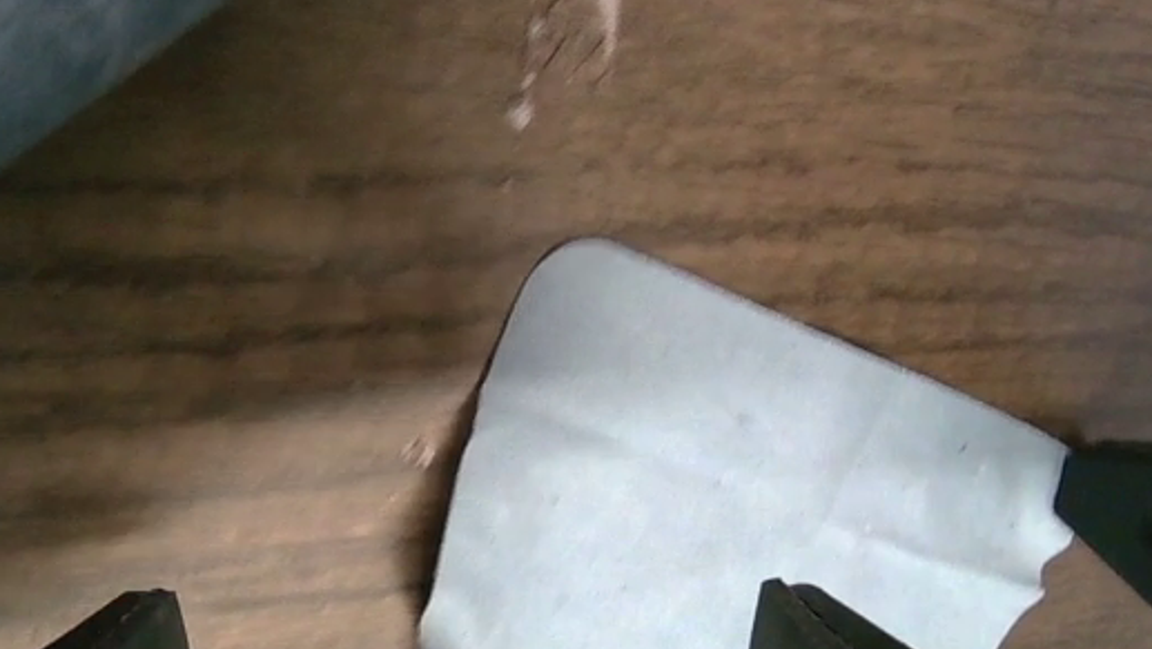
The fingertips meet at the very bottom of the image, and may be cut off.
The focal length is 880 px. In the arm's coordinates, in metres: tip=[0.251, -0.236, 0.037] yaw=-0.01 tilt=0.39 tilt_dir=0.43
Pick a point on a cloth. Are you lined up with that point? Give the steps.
Cloth: at (676, 447)
Where the gripper would land: (394, 512)
Gap right in the picture ≈ 0.046 m
Gap up in the picture ≈ 0.002 m
Picture right, in the arm's axes = (cos(yaw), sin(yaw)) = (cos(-0.01), sin(-0.01)) = (1.000, -0.010)
Picture up, in the arm's axes = (-sin(yaw), cos(yaw)) = (0.010, 1.000)
Move = gap right · picture right + gap up · picture up = 0.046 · (1.000, -0.010) + 0.002 · (0.010, 1.000) = (0.046, 0.002) m
Goal = tip + move = (0.251, -0.236) + (0.046, 0.002) = (0.297, -0.234) m
Distance to move = √(0.046² + 0.002²) = 0.046 m
Lined up (within 0.02 m)? 0.046 ≥ 0.02, so no
